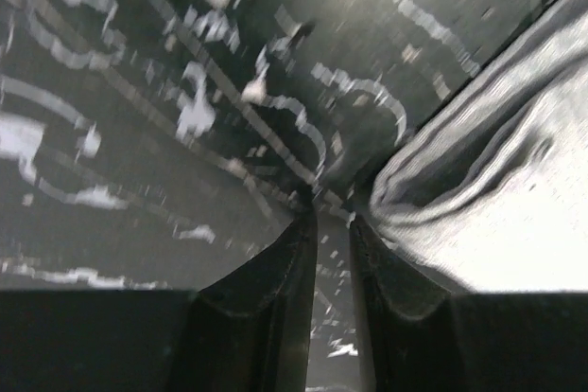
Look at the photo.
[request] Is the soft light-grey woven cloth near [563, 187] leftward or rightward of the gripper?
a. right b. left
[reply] a
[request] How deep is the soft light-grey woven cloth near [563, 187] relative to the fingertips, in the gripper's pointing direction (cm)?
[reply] 1.5 cm.
